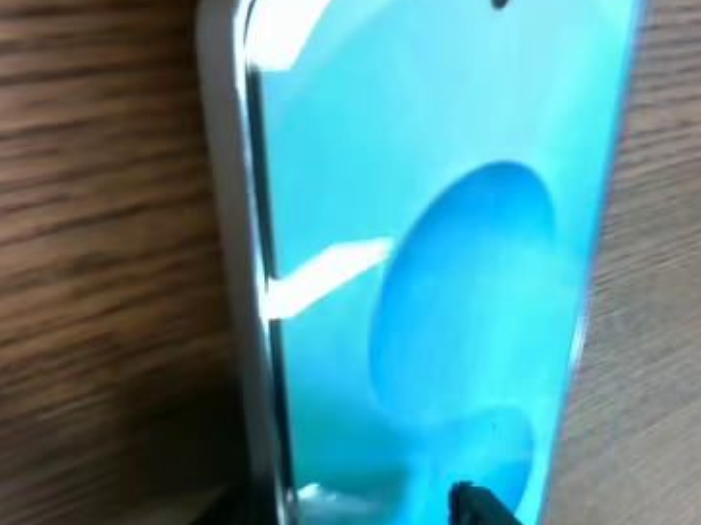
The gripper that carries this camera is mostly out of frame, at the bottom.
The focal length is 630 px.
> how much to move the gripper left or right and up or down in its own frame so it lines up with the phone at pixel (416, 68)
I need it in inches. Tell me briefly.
It's 0.3 inches to the right and 2.5 inches up.
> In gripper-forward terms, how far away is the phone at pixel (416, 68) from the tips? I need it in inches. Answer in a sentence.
In the gripper's forward direction, the gap from the tips to the phone at pixel (416, 68) measures 0.3 inches.
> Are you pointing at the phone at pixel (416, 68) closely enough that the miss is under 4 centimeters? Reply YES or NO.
NO
